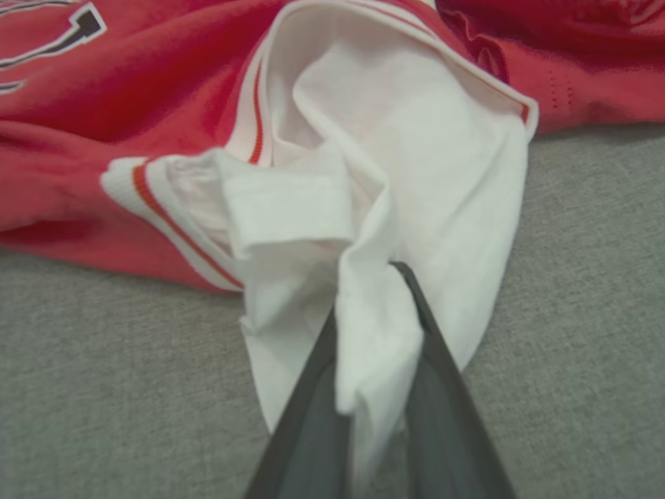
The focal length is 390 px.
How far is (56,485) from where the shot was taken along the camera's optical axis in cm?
9.9

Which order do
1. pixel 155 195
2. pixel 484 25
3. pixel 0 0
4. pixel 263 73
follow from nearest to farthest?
pixel 155 195 < pixel 263 73 < pixel 484 25 < pixel 0 0

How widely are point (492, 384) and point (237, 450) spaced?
0.215ft

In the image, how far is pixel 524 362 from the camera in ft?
0.319

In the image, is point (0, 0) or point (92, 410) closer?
point (92, 410)

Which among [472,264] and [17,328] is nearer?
[472,264]

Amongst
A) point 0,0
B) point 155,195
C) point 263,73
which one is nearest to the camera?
point 155,195

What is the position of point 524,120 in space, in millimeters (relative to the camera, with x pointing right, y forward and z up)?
(62, 119, 41)

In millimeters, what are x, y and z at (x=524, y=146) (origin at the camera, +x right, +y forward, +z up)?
(59, 114, 32)

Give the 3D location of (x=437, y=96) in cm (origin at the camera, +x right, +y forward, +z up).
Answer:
(3.1, 11.1, 4.5)

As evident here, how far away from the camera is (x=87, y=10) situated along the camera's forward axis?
0.492ft

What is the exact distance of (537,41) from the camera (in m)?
0.129

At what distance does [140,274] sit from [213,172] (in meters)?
0.047

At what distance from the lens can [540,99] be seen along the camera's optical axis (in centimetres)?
12.1

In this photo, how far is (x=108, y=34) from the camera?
146 millimetres

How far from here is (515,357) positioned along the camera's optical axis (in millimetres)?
98

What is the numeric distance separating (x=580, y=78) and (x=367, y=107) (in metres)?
0.073

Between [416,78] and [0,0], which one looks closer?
[416,78]

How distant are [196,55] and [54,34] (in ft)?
0.223

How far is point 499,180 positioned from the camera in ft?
0.354

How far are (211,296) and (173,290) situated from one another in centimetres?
1.2

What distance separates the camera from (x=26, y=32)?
0.149m

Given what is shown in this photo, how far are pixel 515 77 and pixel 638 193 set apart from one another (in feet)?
0.181
